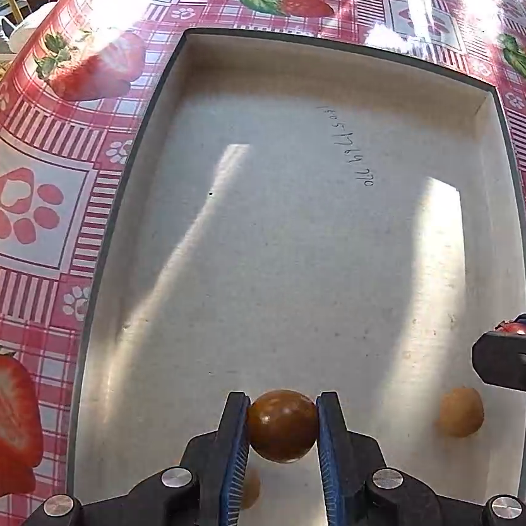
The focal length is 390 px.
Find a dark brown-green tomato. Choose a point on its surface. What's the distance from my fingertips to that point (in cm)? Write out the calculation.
Where the fingertips would meet: at (282, 404), depth ≈ 13.1 cm
Dark brown-green tomato: at (283, 425), depth ≈ 11.0 cm
Ahead = object depth − fingertip depth = 11.0 − 13.1 = -2.1 cm
Right of the fingertips ≈ 0.0 cm
Down from the fingertips ≈ 0.1 cm
Total distance = √(ahead² + right² + down²) = √((-2.1)² + 0.0² + 0.1²) = 2.1 cm
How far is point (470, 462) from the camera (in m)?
0.181
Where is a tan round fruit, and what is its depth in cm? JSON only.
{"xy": [461, 410], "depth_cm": 16.6}
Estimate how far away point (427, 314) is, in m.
0.198
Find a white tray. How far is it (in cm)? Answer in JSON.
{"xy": [331, 62], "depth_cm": 21.5}
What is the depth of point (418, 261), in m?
0.204
